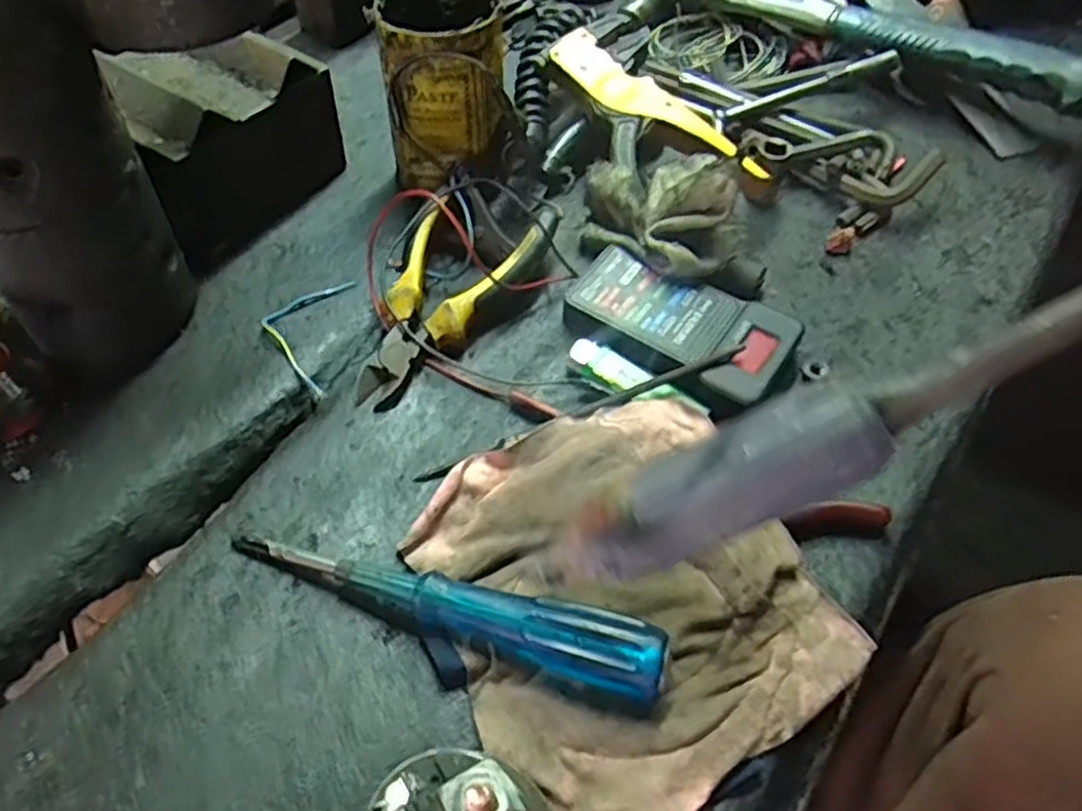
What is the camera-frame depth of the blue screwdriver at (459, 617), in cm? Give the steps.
Edge pixels: (239, 553), (666, 672)
Physical size across the view: about 18.3 cm
Apparent size = sqrt((666 - 239)^2 + (672 - 553)^2) = 443 px
Focal length: about 750 px
Depth = focal length * physical size / apparent size = 750 * 18.3 / 443 = 31.0 cm
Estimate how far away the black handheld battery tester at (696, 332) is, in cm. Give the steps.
Edge pixels: (571, 283), (786, 383)
Physical size across the view: about 13.0 cm
Apparent size = sqrt((786 - 571)^2 + (383 - 283)^2) = 237 px
Depth = focal length * physical size / apparent size = 750 * 13.0 / 237 = 41.1 cm
